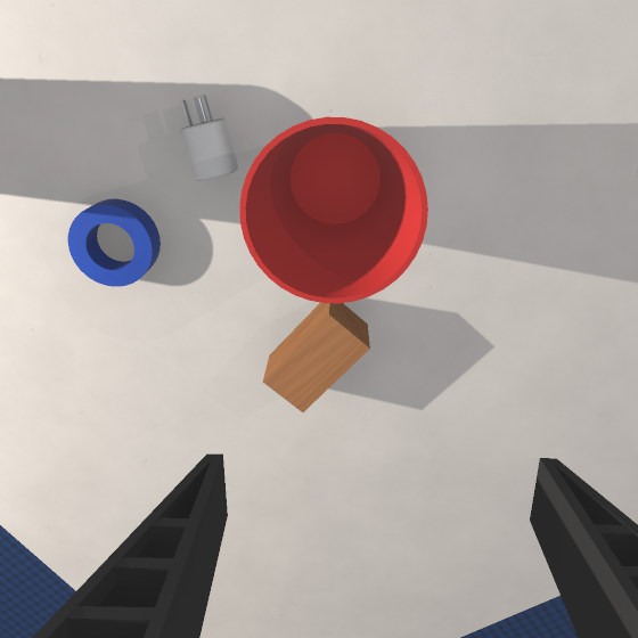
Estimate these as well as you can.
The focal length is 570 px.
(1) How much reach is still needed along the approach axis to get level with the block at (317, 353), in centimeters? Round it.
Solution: 24
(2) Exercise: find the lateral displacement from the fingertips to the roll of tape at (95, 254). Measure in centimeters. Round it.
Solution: left 17
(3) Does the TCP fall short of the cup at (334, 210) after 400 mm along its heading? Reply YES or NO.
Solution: NO
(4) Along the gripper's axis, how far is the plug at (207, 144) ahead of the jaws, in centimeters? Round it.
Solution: 25
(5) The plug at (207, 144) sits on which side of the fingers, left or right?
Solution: left
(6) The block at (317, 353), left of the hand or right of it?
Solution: left
